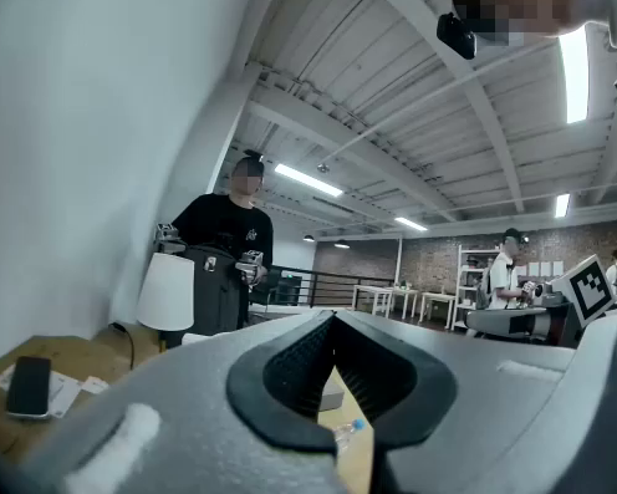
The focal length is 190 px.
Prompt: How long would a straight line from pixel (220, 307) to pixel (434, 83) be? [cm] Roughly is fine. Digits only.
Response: 244

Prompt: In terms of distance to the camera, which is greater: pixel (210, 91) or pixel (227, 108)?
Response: pixel (227, 108)

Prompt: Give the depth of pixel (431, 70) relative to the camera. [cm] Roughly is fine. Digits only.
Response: 105

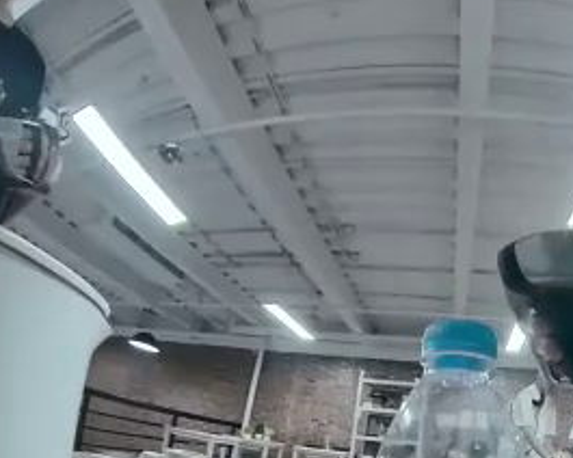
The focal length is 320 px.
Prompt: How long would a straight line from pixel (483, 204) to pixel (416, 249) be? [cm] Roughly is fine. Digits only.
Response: 100

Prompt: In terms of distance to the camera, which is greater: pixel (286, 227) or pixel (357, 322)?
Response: pixel (357, 322)

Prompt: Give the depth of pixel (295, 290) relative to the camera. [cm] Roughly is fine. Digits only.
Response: 511

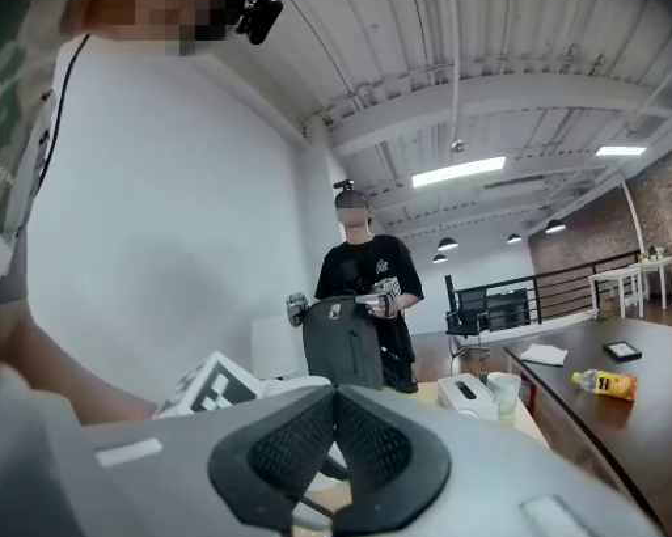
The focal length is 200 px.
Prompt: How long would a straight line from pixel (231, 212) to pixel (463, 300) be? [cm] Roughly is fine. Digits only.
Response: 350

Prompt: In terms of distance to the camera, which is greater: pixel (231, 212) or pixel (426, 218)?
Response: pixel (426, 218)

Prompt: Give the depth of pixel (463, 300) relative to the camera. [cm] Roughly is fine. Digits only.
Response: 301

